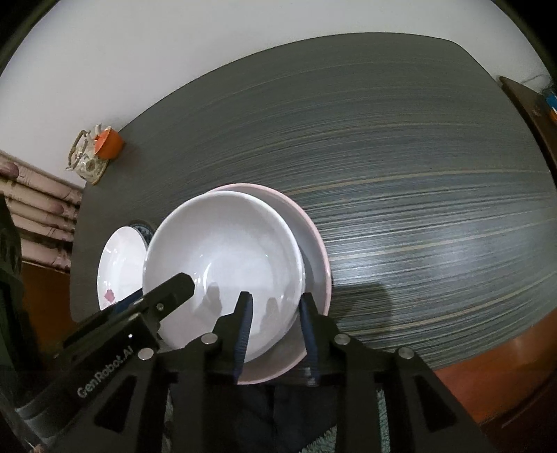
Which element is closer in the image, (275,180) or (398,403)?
(398,403)

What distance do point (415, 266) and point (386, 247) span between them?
0.03 m

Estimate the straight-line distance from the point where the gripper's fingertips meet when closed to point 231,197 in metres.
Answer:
0.07

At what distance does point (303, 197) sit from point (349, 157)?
69 millimetres

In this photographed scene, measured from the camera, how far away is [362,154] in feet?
0.68

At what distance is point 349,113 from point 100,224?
0.53 metres

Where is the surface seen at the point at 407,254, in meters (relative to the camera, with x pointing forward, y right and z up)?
(0.174, 0.122, -0.015)

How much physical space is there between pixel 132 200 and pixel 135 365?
0.37 m

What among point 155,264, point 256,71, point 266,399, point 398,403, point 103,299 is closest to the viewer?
point 398,403

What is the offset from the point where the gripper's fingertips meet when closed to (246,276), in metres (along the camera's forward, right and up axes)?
(0.042, -0.025, 0.006)

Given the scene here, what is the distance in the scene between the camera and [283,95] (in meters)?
0.26

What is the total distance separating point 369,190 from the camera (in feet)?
0.65

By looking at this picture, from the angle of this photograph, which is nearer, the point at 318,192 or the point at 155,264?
the point at 155,264

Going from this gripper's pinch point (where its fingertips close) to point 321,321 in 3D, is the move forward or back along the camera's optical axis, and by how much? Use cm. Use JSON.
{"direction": "back", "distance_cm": 3.6}

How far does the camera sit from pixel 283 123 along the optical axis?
0.818ft

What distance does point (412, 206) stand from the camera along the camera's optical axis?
7.14 inches

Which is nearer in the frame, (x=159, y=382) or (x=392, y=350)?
(x=159, y=382)

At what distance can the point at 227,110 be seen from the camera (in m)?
0.29

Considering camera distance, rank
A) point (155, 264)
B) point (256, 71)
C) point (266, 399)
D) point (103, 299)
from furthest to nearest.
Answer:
point (256, 71) > point (103, 299) > point (266, 399) > point (155, 264)

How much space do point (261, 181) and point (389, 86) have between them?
230 mm

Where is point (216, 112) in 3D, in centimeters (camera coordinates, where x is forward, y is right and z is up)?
(29.9, -10.0, 20.6)

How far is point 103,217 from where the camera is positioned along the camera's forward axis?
1.201 ft

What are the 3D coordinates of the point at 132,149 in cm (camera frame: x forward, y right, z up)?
(37.7, -32.8, 20.3)

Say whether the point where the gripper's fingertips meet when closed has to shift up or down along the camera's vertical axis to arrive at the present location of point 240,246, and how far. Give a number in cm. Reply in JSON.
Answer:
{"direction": "up", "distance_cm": 3.0}

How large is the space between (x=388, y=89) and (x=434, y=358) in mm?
331

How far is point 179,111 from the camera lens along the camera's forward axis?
1.126 ft

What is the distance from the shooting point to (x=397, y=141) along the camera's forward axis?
0.648 feet
